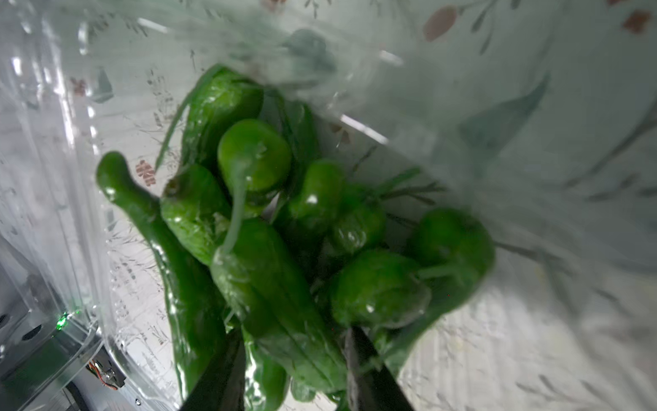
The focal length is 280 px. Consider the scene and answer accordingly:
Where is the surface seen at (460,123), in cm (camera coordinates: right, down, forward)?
(3.7, -2.2, 8.5)

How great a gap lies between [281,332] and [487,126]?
0.262 feet

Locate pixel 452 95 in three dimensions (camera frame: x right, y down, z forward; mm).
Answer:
(34, -29, 82)

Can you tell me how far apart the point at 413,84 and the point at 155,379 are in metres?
0.377

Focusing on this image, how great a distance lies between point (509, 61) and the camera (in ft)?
0.244

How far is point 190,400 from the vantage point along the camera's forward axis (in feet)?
0.208

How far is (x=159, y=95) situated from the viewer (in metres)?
0.130

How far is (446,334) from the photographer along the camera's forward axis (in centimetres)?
11.8

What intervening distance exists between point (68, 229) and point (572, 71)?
0.369 meters

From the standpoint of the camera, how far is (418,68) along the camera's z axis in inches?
3.24

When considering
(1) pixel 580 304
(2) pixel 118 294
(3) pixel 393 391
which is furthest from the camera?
(2) pixel 118 294

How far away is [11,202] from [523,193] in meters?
0.499

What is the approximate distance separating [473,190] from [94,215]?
0.271m

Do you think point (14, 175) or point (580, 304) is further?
point (14, 175)

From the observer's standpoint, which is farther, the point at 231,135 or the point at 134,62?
the point at 134,62

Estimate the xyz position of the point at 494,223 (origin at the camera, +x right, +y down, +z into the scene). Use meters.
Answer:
(0.050, 0.005, 0.093)

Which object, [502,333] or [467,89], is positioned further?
[502,333]

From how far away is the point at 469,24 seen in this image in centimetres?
7.4

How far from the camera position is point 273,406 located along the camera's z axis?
4.25 inches

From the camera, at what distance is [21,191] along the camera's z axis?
0.915ft

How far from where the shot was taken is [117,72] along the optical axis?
136 mm

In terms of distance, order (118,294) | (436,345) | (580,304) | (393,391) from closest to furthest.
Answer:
(393,391)
(580,304)
(436,345)
(118,294)

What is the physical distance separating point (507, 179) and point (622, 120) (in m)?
0.025
